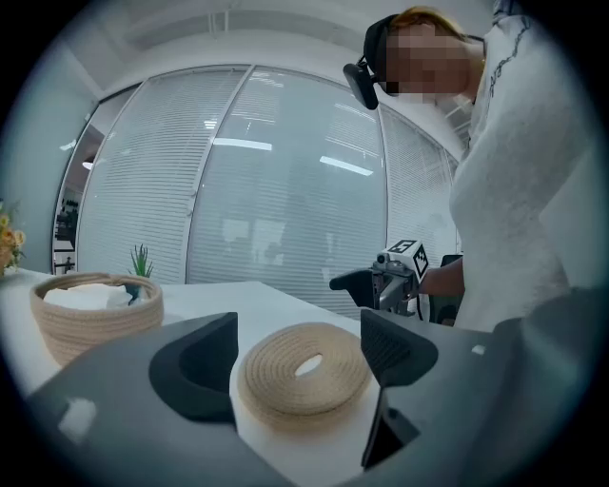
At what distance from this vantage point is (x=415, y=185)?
3.117ft

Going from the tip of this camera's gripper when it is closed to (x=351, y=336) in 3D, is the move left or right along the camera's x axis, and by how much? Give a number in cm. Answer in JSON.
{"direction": "right", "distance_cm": 7.7}

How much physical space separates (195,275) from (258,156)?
67.6 cm

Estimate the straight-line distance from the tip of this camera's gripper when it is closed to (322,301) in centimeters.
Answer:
66.5

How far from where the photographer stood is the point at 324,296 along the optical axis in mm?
721

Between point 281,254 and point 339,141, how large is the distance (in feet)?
2.567

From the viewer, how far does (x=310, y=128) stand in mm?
746

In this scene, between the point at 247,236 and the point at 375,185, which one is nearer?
the point at 247,236

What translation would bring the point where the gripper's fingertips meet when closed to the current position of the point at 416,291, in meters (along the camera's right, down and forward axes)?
(0.204, 0.041, 0.118)

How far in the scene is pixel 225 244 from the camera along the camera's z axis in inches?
24.35

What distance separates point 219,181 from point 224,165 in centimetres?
9.3

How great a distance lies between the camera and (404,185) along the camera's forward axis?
911 mm

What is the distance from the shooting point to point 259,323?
0.934 feet

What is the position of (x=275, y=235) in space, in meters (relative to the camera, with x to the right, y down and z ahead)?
(-0.145, -0.034, 0.677)

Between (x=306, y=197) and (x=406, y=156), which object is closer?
(x=306, y=197)

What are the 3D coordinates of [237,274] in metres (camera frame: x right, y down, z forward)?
(-0.320, 0.150, 0.627)

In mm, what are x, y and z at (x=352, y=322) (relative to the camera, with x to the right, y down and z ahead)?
(120, 208, 332)

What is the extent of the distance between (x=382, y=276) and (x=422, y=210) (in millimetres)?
1080

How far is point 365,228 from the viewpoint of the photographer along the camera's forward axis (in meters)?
0.798

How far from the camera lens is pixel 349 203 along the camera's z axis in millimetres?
779

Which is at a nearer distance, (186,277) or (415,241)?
(415,241)

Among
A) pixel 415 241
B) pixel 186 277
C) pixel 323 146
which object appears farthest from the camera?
pixel 323 146

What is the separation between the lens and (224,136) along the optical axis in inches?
24.54

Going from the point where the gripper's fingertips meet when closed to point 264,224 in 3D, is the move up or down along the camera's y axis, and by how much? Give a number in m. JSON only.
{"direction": "up", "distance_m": 0.137}

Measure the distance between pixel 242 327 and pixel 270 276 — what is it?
1.347ft

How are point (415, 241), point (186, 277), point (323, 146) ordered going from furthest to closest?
point (323, 146) → point (186, 277) → point (415, 241)

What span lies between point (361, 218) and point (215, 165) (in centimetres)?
84.0
